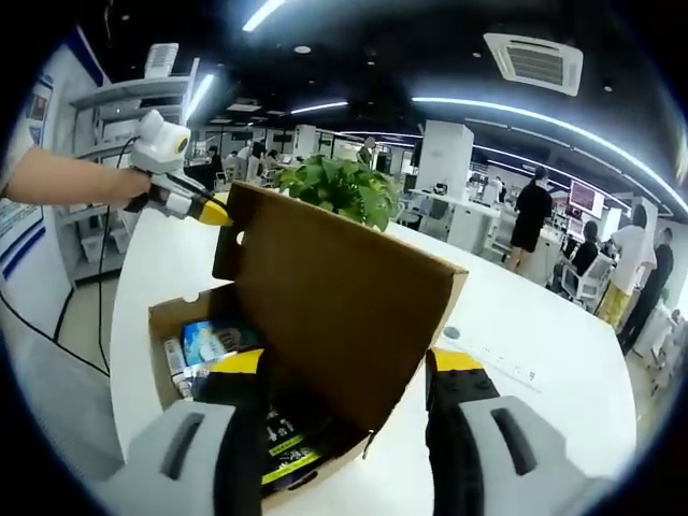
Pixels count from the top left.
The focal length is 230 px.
Depth comparison between point <302, 86> and the shoe box at <323, 323>: which is farther?
=> point <302, 86>
Depth comparison between point <516, 166> and point <233, 137>: which is farther?
=> point <233, 137>
Depth comparison between point <268, 76> and point <248, 173>: which is farther?
=> point <248, 173>
Depth comparison between point <488, 88> and point <282, 206>: which is farther?
=> point <488, 88>
how far point <233, 137> from the shoe box at <323, 323>
(Unit: meters) Leave out the unit.
=> 6.91
Distance, point <516, 166> to point <488, 88> (meters)? Leave out the unit.
=> 3.35
